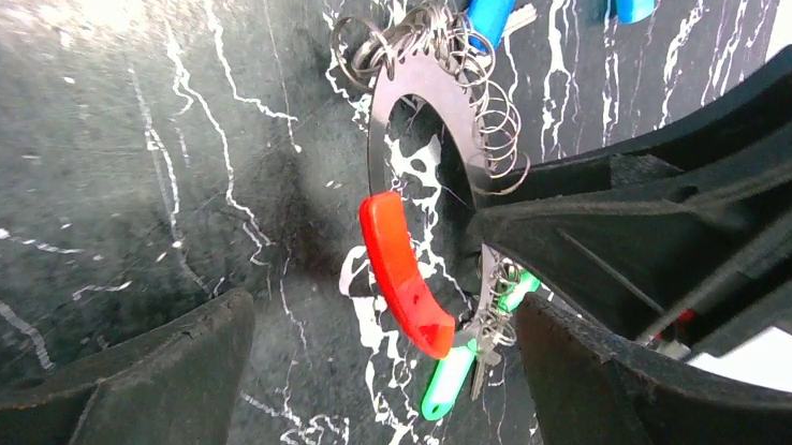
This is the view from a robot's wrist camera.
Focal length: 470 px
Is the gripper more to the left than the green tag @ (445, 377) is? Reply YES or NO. YES.
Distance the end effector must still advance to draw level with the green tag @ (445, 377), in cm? Roughly 1.6 cm ahead of the tips.
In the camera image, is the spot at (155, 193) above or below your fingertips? The spot at (155, 193) appears above the fingertips in the camera image.
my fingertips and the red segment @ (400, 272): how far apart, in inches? 0.5 in, roughly.
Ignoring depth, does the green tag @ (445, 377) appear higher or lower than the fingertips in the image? The green tag @ (445, 377) is lower in the image.
